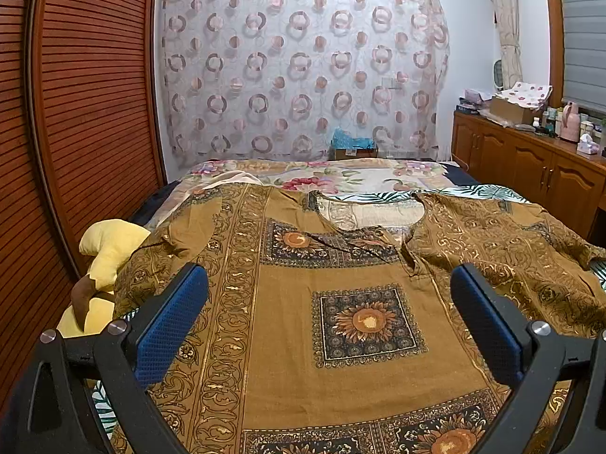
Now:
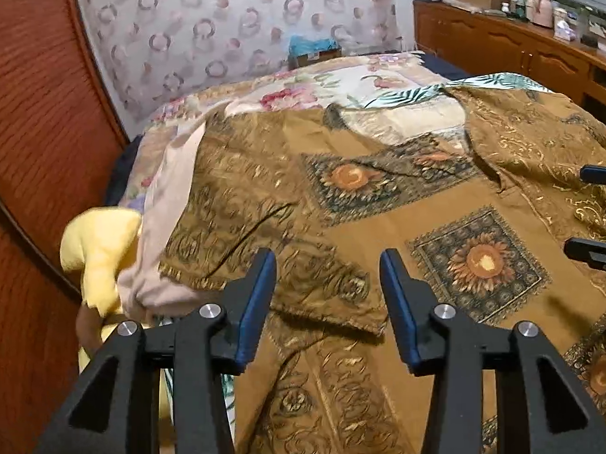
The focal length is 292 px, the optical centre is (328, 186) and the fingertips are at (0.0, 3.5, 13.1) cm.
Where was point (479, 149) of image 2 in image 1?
[413, 243]
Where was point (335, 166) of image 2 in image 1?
[289, 231]
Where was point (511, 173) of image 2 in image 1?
[431, 263]
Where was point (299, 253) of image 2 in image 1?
[233, 274]
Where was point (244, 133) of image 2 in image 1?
[234, 195]
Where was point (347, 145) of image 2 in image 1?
[311, 223]
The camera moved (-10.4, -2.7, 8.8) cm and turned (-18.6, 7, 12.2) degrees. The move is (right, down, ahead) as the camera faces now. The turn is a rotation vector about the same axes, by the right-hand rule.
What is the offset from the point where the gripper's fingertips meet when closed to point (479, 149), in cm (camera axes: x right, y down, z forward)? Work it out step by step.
Match in image 1: (413, 243)
Lens distortion: too large to triangulate
Estimated depth: about 30.0 cm
Right of the camera: about 17.3 cm
Down from the camera: about -4.3 cm
From the fingertips = (right, down, depth) - fingertips = (17.3, -4.3, 30.0) - (0.0, 3.5, 13.1) = (17.3, -7.8, 16.9) cm
Between the fingers? no
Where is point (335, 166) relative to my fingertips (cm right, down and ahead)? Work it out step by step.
Match in image 1: (289, 231)
Lens distortion: small
With the camera's turn undone = (289, 231) rotated by (18.6, -7, -12.2) degrees = (252, 147)
Parallax in x = 252 - 335 = -83 px
Pixels from centre = 252 - 328 = -76 px
Depth = (focal length * move right - pixels from centre * move ahead) / parallax = (292 * (-10.4) - (-76) * 8.8) / (-83) = (-3036.8 - (-668.8)) / (-83) = -2368 / (-83) = 28.5 cm
Right of the camera = (x - centre x) * depth / focal length = (335 - 328) * 28.5 / 292 = 0.7 cm
Down from the camera = (y - centre y) * depth / focal length = (166 - 186) * 28.5 / 292 = -2.0 cm
From the fingertips = (right, down, depth) - fingertips = (0.7, -2.0, 28.5) - (0.0, 3.5, 13.1) = (0.7, -5.5, 15.4) cm
Between the fingers? no
